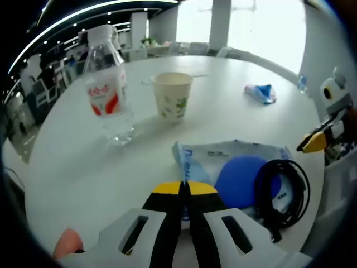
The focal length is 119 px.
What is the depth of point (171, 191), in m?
0.084
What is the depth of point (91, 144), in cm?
16.7
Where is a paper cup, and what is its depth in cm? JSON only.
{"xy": [172, 95], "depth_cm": 17.4}
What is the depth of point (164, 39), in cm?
403.9
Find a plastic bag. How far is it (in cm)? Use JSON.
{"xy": [234, 162], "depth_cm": 14.5}
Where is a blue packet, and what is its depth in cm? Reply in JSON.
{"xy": [260, 93], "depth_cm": 32.1}
